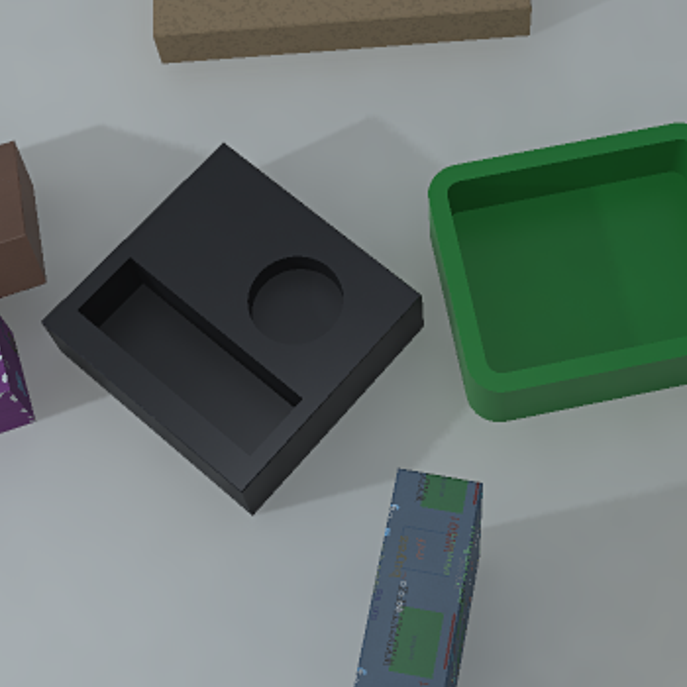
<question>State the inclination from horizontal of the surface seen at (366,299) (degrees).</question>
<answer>0</answer>
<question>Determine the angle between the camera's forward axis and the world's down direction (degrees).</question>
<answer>22</answer>
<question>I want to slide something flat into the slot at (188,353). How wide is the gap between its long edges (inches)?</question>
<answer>1.2</answer>
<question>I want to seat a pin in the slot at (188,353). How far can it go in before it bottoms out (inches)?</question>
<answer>1.1</answer>
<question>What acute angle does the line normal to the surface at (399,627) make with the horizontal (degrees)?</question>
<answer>90</answer>
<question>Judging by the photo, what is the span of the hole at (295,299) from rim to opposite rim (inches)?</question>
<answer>1.5</answer>
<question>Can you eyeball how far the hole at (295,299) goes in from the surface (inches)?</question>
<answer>0.5</answer>
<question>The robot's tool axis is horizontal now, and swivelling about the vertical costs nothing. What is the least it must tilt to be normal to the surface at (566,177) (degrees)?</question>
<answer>0</answer>
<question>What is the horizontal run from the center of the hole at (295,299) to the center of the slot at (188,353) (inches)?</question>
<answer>1.9</answer>
